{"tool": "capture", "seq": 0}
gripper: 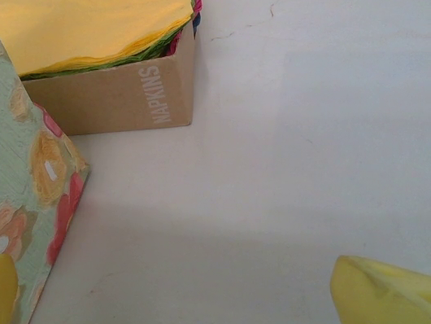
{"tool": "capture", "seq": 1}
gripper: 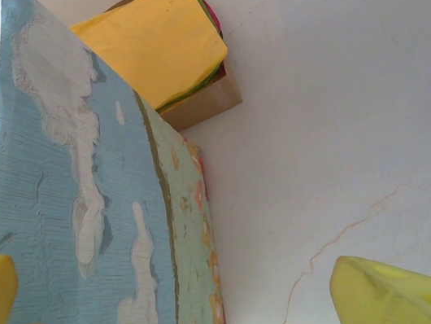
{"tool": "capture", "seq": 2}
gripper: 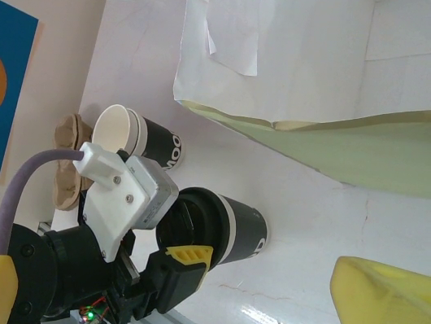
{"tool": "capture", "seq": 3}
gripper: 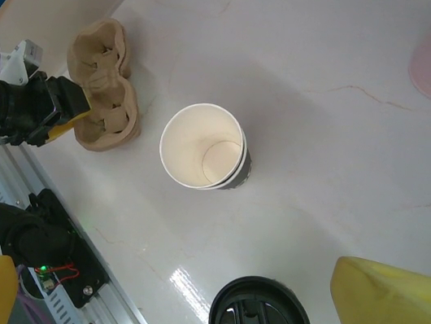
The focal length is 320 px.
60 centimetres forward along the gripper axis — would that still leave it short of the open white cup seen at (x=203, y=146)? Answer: no
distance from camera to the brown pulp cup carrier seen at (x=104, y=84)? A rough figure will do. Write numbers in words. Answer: forty-nine centimetres
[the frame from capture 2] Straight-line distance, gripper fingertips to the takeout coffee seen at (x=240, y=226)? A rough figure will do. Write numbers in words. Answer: twenty-five centimetres
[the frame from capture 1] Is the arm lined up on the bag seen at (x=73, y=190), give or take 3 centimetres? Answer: no
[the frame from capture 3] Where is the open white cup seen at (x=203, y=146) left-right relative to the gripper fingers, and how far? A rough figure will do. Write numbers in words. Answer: right by four centimetres
